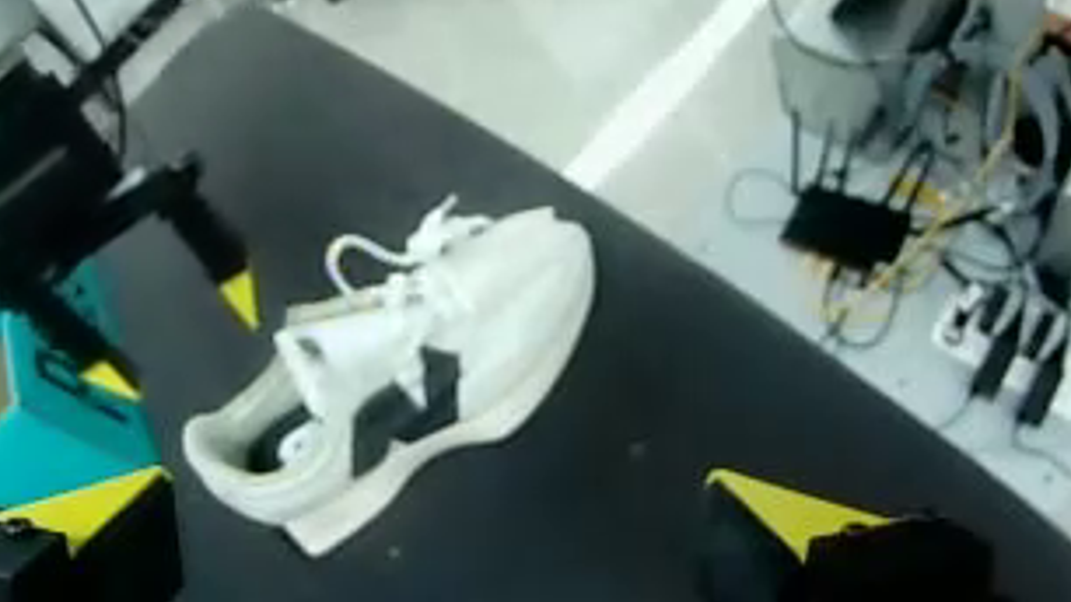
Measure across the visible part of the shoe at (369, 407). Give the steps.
Actual size ≈ 25.8 cm
Edges: (276, 523), (528, 210)
Apparent size = sqrt((528 - 276)^2 + (523 - 210)^2) = 402 px
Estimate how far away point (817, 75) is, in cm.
105.1
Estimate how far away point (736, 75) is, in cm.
151.1
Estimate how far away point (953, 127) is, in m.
1.04
